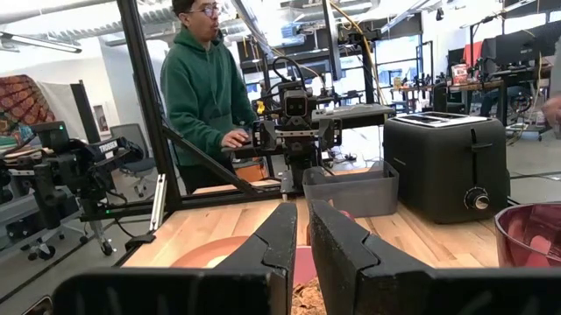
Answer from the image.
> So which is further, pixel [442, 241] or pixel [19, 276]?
Pixel [19, 276].
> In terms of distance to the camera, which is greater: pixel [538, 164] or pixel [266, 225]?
Pixel [538, 164].
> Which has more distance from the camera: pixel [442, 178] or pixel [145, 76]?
Pixel [145, 76].
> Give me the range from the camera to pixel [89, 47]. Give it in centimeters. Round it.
Approx. 354 cm.
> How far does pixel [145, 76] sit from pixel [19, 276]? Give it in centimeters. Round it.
Approx. 240 cm.
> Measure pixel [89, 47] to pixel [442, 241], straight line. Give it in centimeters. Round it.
Approx. 434 cm.
